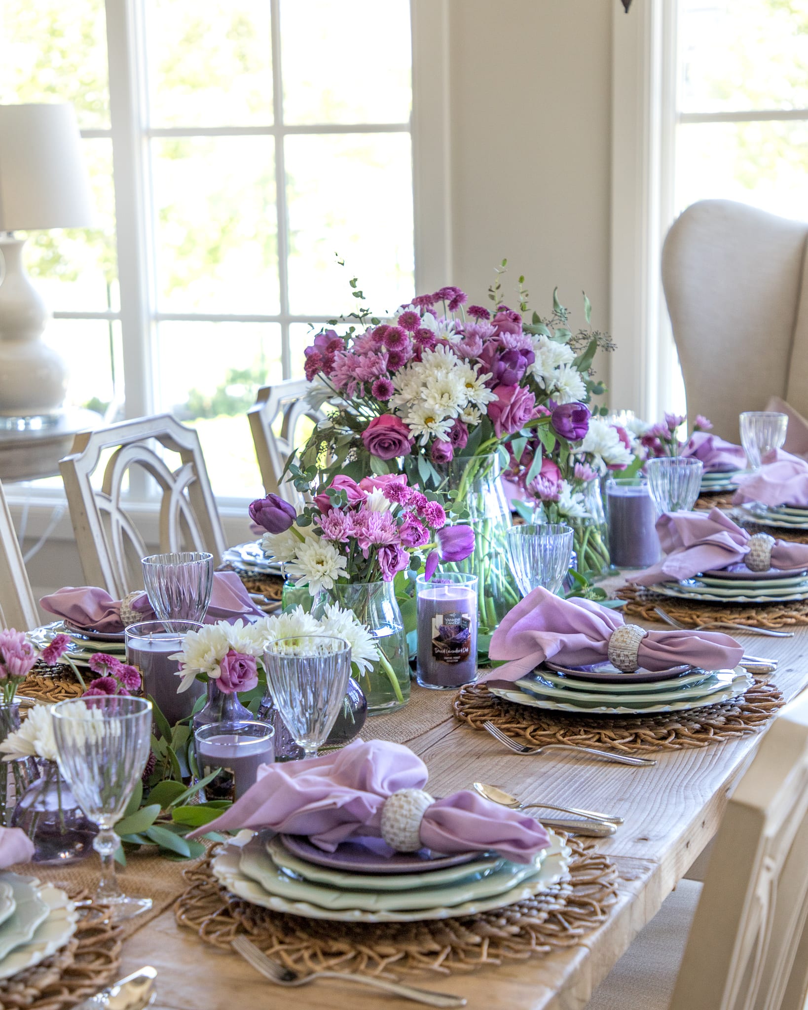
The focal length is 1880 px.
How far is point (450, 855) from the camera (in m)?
1.52
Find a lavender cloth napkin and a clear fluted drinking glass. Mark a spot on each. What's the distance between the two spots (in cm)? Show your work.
Lavender cloth napkin: at (362, 798), depth ≈ 154.6 cm
Clear fluted drinking glass: at (104, 774), depth ≈ 148.8 cm
Offset in the image plane ≈ 20.4 cm
Depth offset = 154.6 - 148.8 = 5.8 cm
Straight-line distance = √(offset in the image plane² + depth offset²) = √(20.4² + 5.8²) = 21.2 cm
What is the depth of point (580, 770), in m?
1.84
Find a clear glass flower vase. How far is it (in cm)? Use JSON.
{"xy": [486, 533], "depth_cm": 234.8}
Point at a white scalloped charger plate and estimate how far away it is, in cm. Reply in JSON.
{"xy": [309, 910], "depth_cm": 146.5}
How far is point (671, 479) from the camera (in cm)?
266.5
